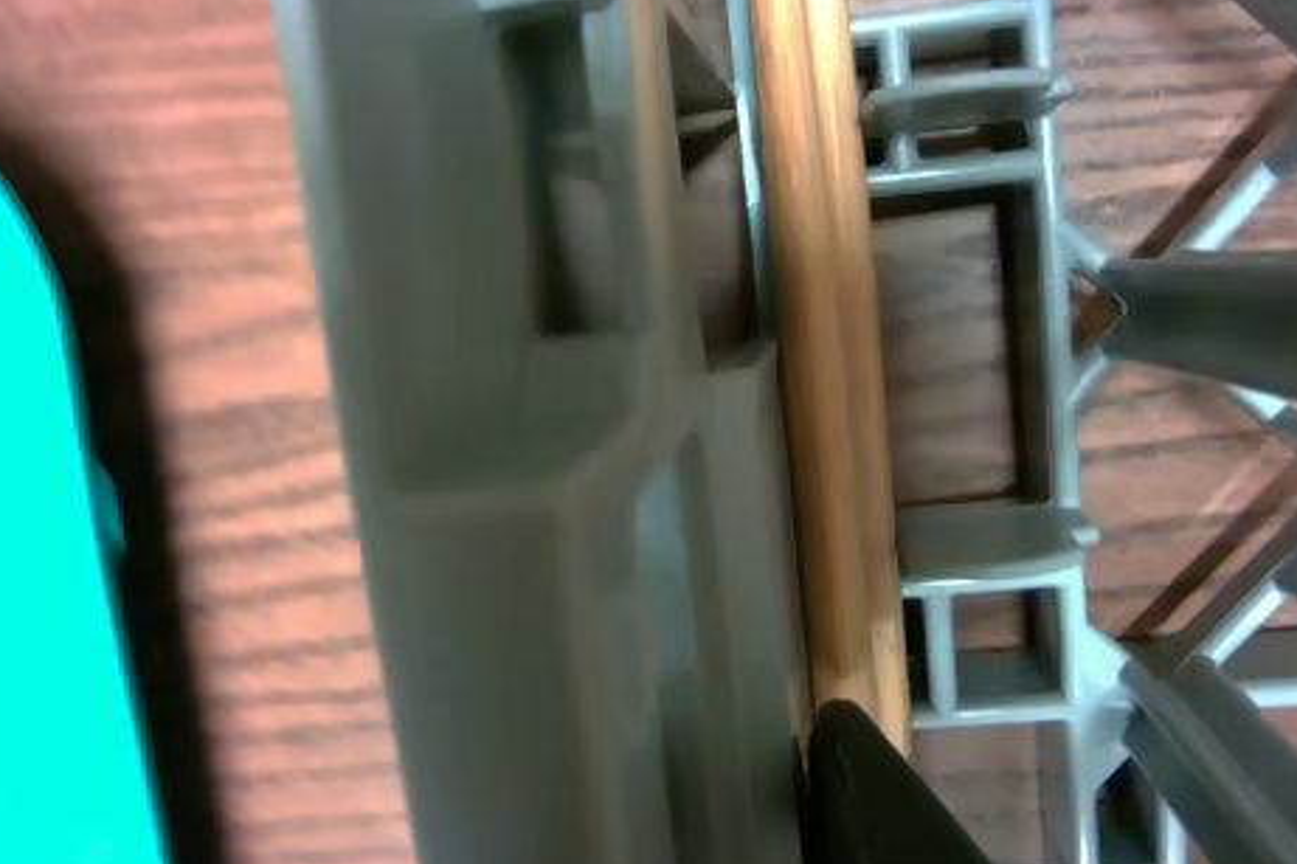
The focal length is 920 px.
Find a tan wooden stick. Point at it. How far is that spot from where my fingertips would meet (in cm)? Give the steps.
Where the fingertips would meet: at (710, 748), depth: about 9.5 cm
Tan wooden stick: at (803, 246), depth: about 10.2 cm
Ahead = object depth - fingertip depth = 10.2 - 9.5 = 0.7 cm
Right of the fingertips: about 1.0 cm
Down from the fingertips: about -5.3 cm
Total distance = sqrt(ahead^2 + right^2 + down^2) = sqrt(0.7^2 + 1.0^2 + (-5.3)^2) = 5.4 cm
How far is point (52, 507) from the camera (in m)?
0.152
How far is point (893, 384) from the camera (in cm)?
13.2
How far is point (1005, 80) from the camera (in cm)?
11.4
